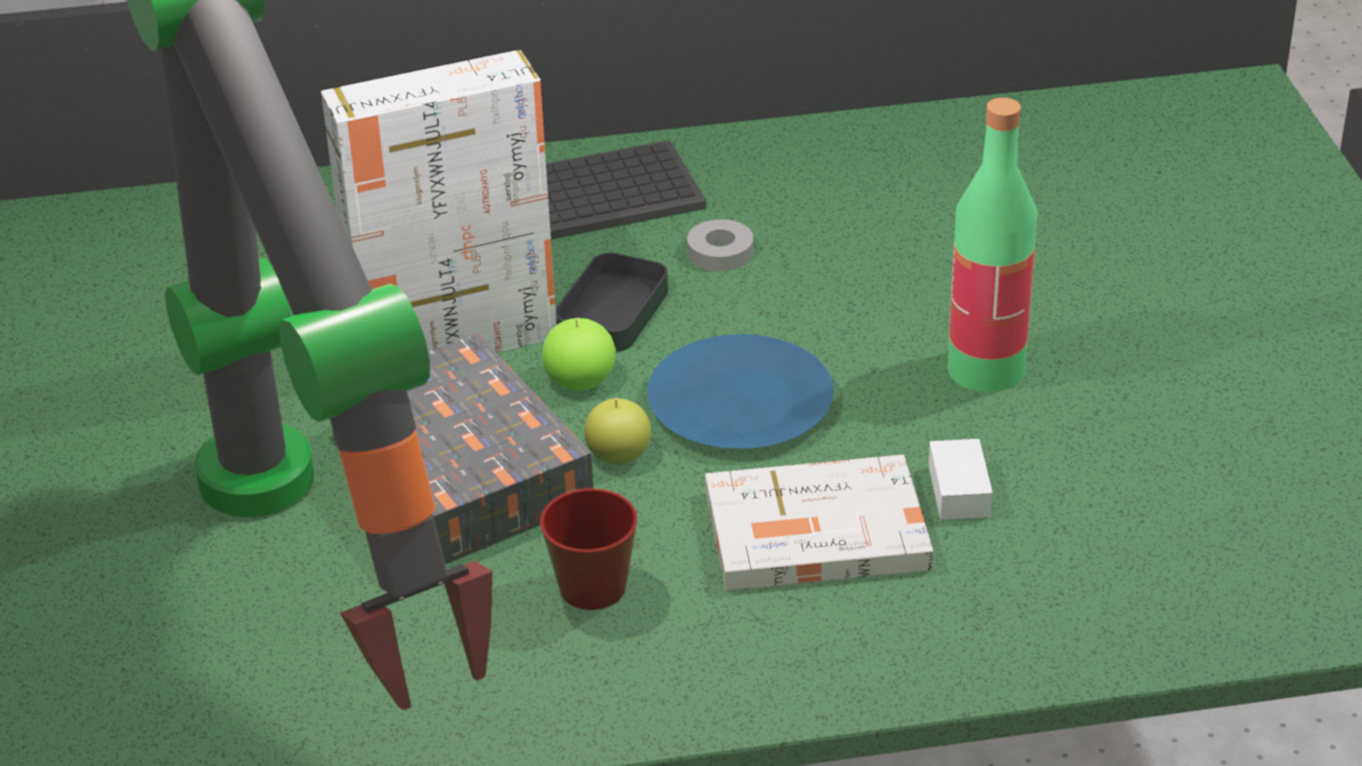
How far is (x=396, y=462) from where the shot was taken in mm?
1887

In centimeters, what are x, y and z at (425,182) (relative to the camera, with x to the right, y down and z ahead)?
(-24.1, -18.9, 232.4)

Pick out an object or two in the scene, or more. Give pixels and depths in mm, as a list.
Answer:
- bottle (993, 263): 2311 mm
- tray (617, 295): 2541 mm

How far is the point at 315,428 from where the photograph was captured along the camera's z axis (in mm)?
2383

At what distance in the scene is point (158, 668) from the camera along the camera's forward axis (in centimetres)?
212.5

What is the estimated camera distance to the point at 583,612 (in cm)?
216.8

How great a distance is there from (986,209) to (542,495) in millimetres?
489

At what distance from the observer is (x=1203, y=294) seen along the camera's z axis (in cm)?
252.5

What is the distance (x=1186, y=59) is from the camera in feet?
9.38

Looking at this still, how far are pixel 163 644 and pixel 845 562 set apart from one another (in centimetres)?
60.1

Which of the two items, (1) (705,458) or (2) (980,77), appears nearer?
(1) (705,458)

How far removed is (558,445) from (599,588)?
0.17 m

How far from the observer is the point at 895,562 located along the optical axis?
86.22 inches

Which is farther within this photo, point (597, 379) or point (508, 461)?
point (597, 379)

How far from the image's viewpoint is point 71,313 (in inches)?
100.13

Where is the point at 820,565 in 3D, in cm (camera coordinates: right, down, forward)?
(12.3, 16.1, 218.1)

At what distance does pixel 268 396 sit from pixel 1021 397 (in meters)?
0.72
